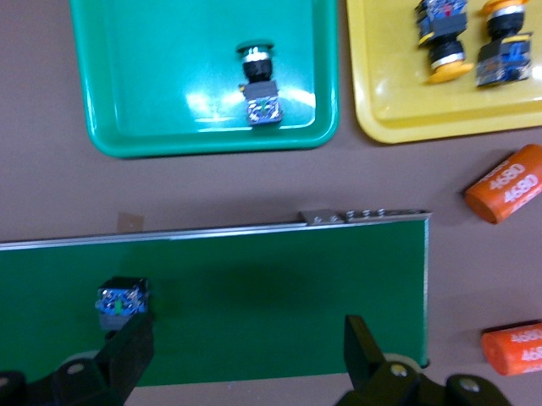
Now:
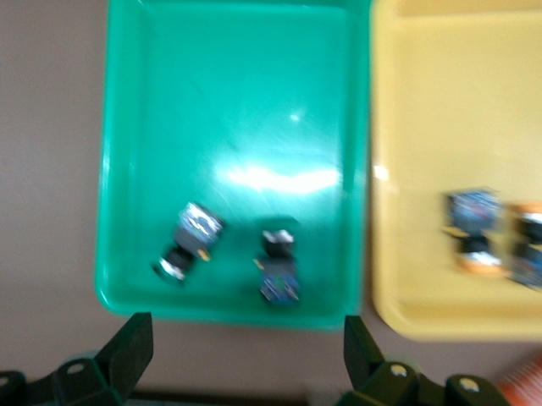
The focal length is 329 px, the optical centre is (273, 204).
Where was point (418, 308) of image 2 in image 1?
[397, 121]
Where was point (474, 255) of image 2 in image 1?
[445, 61]
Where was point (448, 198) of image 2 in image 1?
[419, 10]
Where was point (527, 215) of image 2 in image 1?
[495, 12]
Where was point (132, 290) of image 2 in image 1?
[125, 137]
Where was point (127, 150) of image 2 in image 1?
out of view
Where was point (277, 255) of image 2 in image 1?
[257, 77]
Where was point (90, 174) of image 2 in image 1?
[61, 26]
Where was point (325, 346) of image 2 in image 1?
[314, 170]
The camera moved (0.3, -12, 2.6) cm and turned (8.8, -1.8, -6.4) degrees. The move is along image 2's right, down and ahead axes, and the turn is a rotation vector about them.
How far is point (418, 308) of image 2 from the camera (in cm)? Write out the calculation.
Match in image 1: (397, 121)
Lens distortion: small
Corrected for the turn = (397, 121) rotated by (-8.8, 1.8, 6.4) degrees = (412, 187)
Shift in y = 187 - 308 = -121 px
Pixels from centre = 187 - 204 = -17 px
Depth = (focal length * move down - pixels from centre * move ahead) / shift = (329 * (-12) - (-17) * 2.6) / (-121) = (-3948 - (-44.2)) / (-121) = -3903.8 / (-121) = 32.3 cm
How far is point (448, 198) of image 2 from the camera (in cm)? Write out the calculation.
Match in image 1: (419, 10)
Lens distortion: small
Corrected for the turn = (419, 10) rotated by (-8.8, 1.8, 6.4) degrees = (438, 87)
Shift in y = 87 - 198 = -111 px
Pixels from centre = 87 - 204 = -117 px
Depth = (focal length * move down - pixels from centre * move ahead) / shift = (329 * (-12) - (-117) * 2.6) / (-111) = (-3948 - (-304.2)) / (-111) = -3643.8 / (-111) = 32.8 cm
